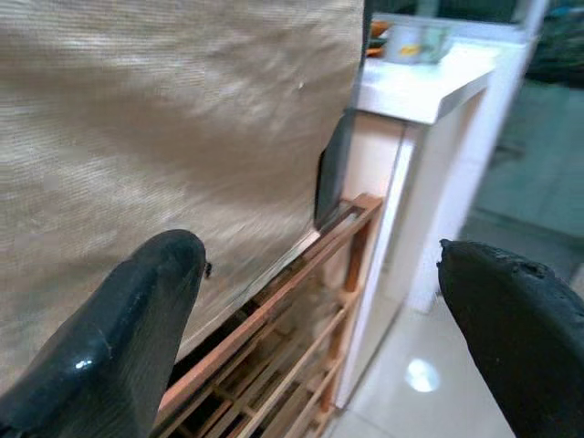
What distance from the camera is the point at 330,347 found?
72.6 cm

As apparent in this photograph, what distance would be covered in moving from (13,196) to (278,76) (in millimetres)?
157

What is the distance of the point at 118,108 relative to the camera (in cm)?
15.0

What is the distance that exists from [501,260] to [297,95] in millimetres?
205

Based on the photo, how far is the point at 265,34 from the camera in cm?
20.5

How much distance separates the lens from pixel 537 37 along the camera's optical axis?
83.5 centimetres

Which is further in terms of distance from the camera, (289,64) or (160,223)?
(289,64)

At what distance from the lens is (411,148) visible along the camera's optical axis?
51.0 centimetres

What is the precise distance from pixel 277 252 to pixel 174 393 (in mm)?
137

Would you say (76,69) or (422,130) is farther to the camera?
(422,130)

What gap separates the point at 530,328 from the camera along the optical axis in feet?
0.222

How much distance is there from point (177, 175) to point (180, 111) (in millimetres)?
33

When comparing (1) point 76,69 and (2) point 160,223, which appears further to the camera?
(2) point 160,223

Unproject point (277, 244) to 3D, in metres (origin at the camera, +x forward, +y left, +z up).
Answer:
(0.322, 0.014, -0.026)

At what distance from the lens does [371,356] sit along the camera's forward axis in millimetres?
1003

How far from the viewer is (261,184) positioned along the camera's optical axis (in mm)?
267

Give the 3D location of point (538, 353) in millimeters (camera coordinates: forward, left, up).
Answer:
(66, -44, -25)

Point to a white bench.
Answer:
(429, 86)
